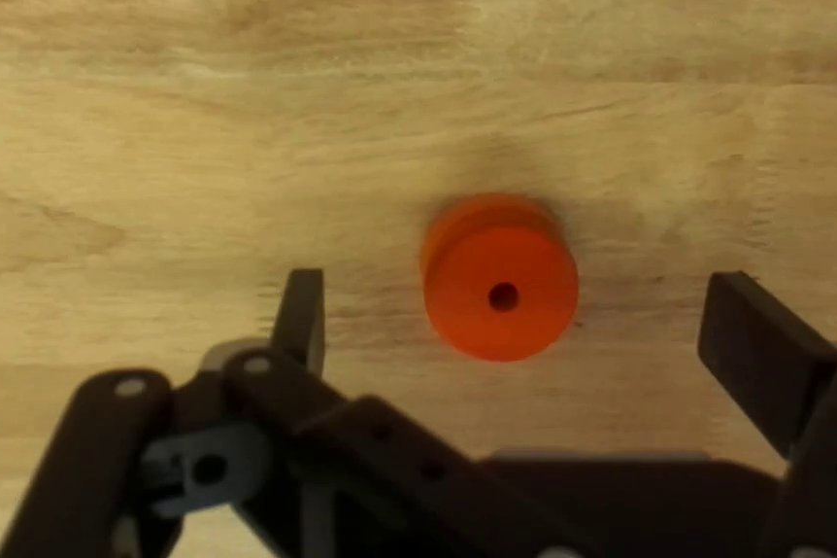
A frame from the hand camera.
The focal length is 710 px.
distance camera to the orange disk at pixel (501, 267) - 167 mm.
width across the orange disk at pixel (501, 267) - 36 mm.
